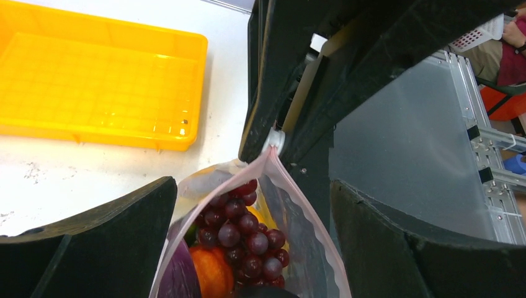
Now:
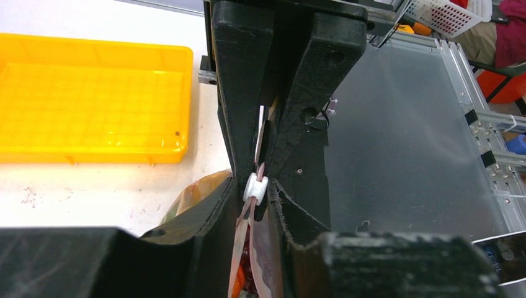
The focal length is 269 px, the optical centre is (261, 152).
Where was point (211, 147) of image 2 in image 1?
[218, 138]
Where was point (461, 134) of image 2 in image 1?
[461, 148]
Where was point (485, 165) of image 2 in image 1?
[482, 181]
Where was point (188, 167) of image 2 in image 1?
[194, 157]
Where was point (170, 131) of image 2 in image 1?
[178, 118]
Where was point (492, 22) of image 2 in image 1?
[500, 40]
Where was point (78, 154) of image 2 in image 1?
[86, 134]
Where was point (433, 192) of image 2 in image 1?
[430, 202]
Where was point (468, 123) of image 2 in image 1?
[470, 138]
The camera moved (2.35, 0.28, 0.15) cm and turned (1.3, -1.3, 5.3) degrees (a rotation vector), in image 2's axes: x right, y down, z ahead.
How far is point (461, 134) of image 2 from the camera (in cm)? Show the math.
Match in image 1: (461, 148)
Lens distortion: small
Corrected for the turn = (461, 148) rotated by (-1.3, 1.3, -5.3) degrees = (469, 135)
Disparity in x = 469 − 461 = 8 px, too small to triangulate
Depth ≈ 63.7 cm
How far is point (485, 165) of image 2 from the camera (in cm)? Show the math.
Match in image 1: (482, 181)
Lens distortion: small
Corrected for the turn = (482, 181) rotated by (-1.3, 1.3, -5.3) degrees = (495, 167)
Disparity in x = 495 − 485 = 10 px
Pixels from centre = 495 − 261 = 234 px
Depth = (focal length × move right − pixels from centre × move ahead) / disparity = (269 × 2.35 − 234 × 0.15) / 10 = (632.15 − 35.1) / 10 = 597.05 / 10 = 59.7 cm
